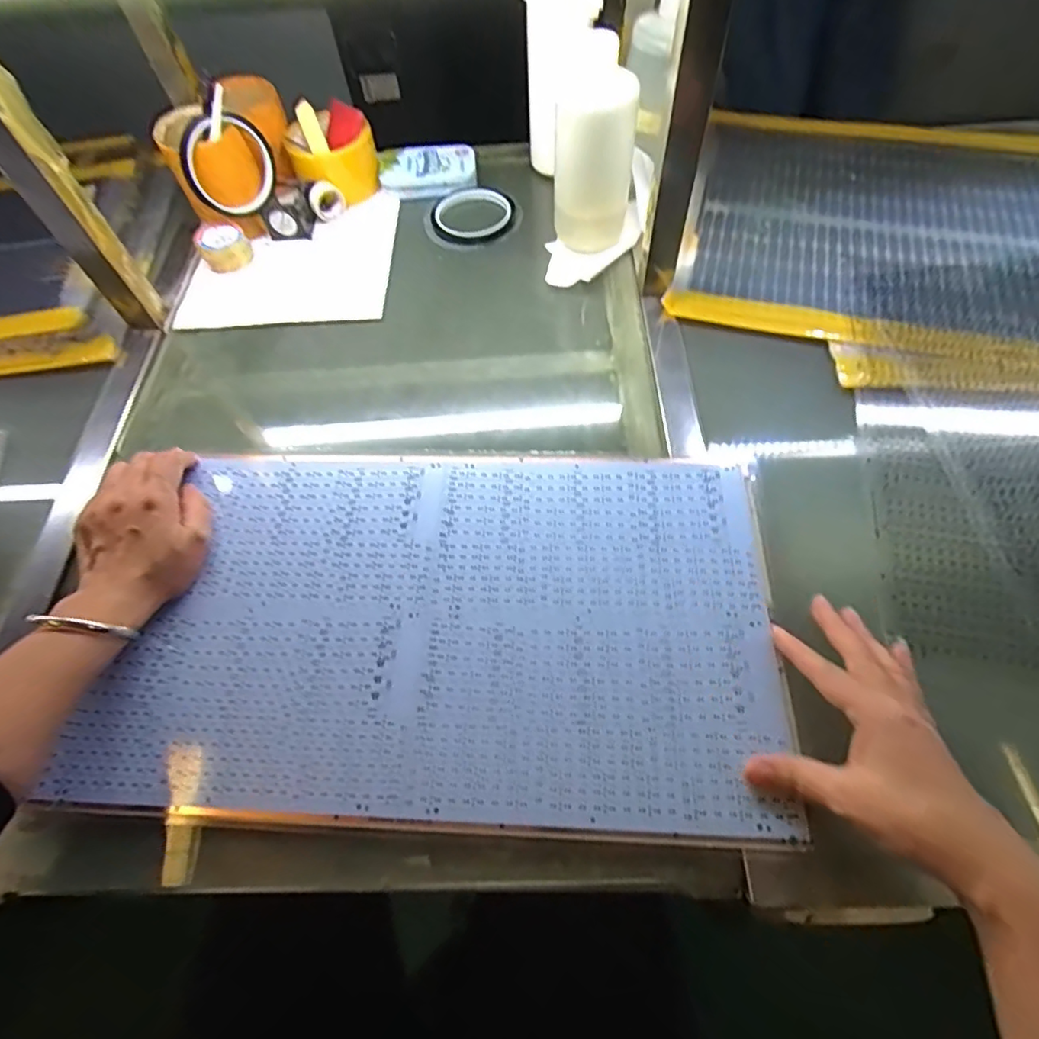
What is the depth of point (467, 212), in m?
0.604
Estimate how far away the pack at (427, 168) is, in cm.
63.9
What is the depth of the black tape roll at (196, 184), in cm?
55.6
